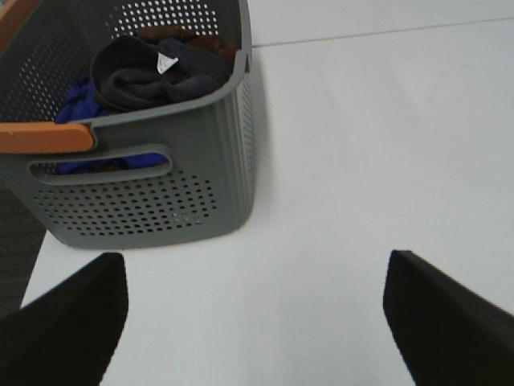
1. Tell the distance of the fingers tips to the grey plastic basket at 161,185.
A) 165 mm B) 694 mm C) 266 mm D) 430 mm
C)
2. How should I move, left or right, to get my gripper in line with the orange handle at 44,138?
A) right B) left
B)
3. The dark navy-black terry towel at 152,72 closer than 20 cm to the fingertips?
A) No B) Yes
A)
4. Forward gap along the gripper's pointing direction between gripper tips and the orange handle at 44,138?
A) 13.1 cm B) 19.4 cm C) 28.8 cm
B)
